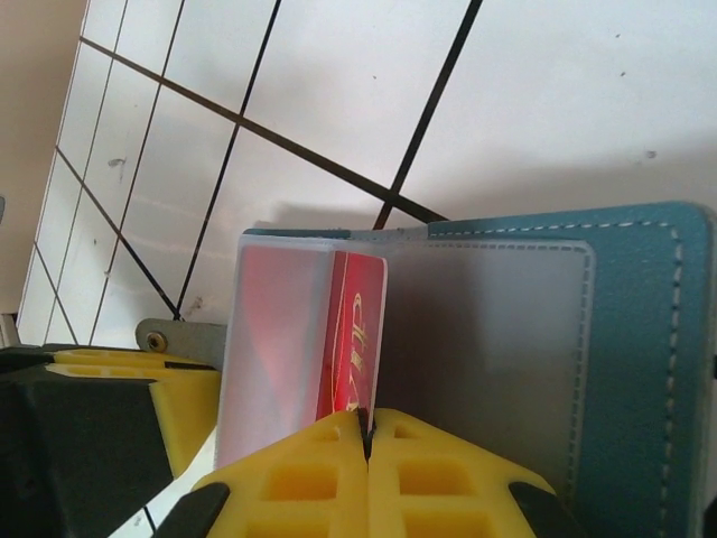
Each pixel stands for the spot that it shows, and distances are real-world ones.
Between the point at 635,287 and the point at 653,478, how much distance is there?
3.1 cm

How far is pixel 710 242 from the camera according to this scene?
0.069 metres

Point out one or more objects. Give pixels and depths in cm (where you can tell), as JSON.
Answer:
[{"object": "teal cover", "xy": [639, 336], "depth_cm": 7.3}, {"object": "bright red credit card", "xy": [356, 336], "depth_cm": 10.1}, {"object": "raised clear sleeve", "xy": [275, 336]}]

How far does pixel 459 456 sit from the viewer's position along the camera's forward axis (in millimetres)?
70

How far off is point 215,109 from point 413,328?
0.161 m

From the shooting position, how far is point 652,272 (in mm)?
72

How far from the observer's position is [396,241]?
0.380 feet

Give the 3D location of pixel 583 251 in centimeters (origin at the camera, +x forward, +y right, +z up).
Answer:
(8.0, 4.1, 0.4)

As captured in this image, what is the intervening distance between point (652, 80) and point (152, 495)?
0.184 metres

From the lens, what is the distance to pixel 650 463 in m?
0.071

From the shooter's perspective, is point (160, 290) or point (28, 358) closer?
point (28, 358)

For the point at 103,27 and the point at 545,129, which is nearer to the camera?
the point at 545,129

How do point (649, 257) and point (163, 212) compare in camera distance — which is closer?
point (649, 257)

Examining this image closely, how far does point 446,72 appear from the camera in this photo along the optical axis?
124 millimetres

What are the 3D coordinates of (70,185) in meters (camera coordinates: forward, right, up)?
(0.370, -0.243, 0.074)

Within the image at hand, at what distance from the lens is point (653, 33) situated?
0.091 meters

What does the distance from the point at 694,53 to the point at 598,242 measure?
0.045 meters

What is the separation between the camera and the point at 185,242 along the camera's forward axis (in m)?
0.222
